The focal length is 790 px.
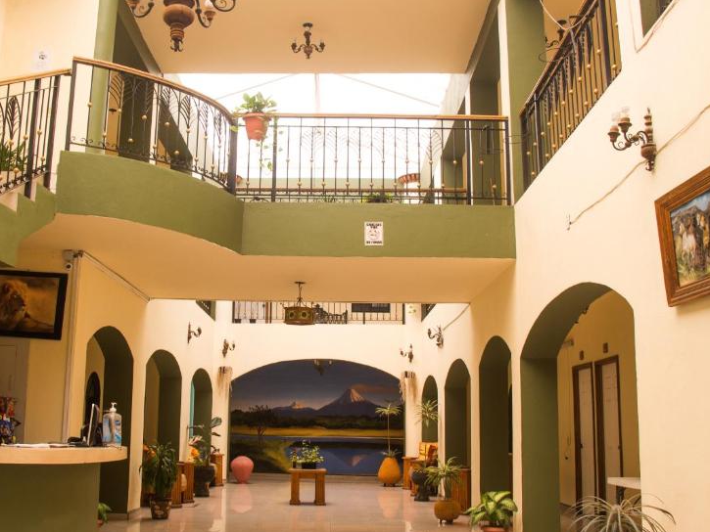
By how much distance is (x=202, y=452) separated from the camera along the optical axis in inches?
549

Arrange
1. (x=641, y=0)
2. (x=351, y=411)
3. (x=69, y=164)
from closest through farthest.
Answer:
(x=641, y=0) < (x=69, y=164) < (x=351, y=411)

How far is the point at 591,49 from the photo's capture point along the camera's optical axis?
6.22 m

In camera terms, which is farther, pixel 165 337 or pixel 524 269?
pixel 165 337

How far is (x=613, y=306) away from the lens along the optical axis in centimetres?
1030

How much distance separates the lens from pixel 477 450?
10262 millimetres

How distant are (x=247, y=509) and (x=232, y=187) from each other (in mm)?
5785

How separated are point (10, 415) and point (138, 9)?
5113 millimetres

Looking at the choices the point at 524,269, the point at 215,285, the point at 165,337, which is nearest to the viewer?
the point at 524,269

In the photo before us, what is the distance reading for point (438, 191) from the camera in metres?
8.75

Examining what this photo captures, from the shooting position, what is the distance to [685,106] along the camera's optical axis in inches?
165

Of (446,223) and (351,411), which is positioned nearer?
(446,223)

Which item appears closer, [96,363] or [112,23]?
[112,23]

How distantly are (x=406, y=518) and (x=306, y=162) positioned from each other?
1036cm

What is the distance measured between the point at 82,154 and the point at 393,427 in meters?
13.3

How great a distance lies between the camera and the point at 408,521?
1039cm

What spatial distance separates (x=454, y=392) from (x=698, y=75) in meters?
9.25

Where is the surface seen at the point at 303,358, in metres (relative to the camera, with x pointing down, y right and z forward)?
(2.04, -1.15, 17.25)

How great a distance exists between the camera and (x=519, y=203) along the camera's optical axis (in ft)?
26.7

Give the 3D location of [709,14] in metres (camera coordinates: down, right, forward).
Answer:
(-1.21, 1.70, 3.96)

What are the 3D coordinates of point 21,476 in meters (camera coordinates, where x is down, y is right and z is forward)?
(1.50, -2.37, 5.39)

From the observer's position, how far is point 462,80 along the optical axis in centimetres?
1162

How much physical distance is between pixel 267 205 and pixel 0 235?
3062mm
